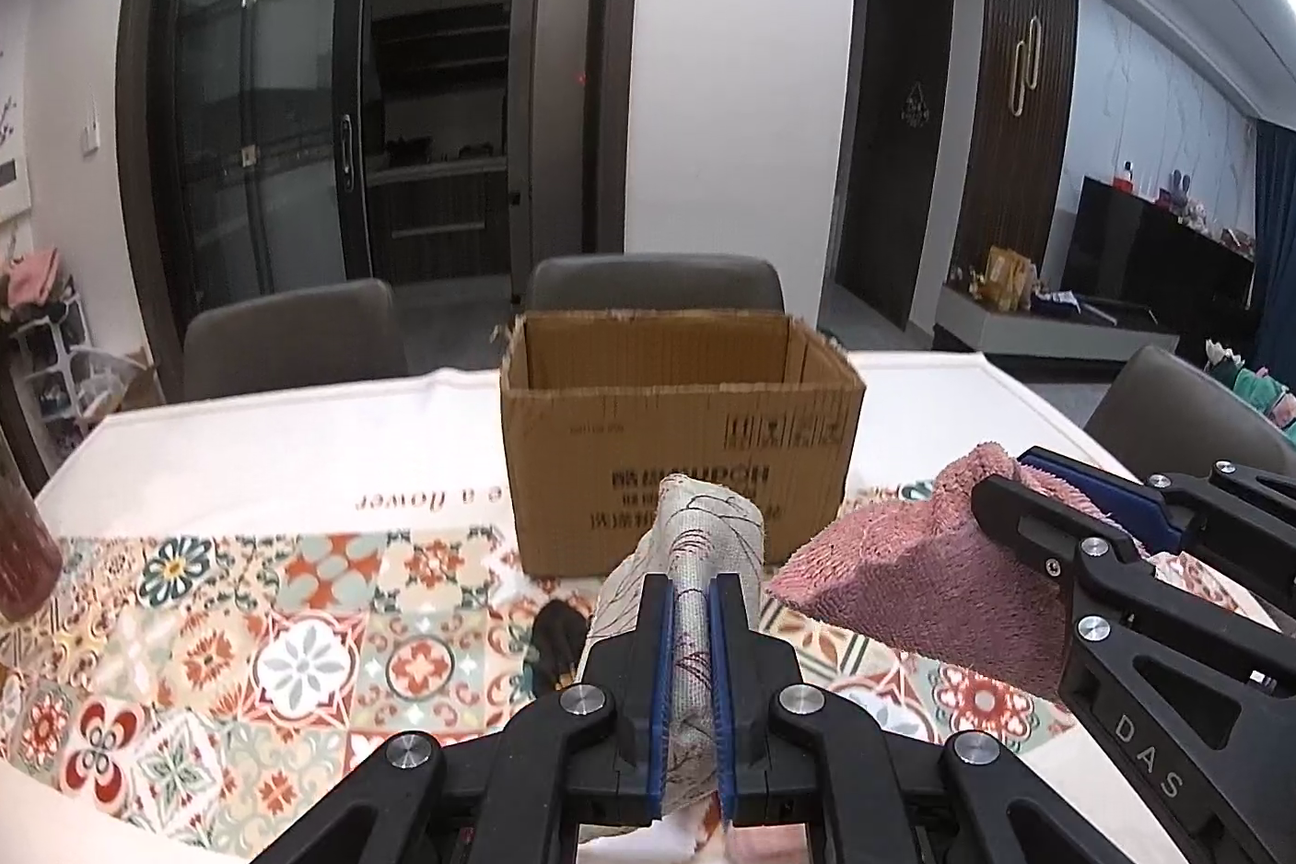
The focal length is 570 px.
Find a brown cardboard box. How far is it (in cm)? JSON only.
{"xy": [612, 400], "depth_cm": 32.5}
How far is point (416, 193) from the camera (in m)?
2.813
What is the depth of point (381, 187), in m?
2.731
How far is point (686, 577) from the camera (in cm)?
12.7
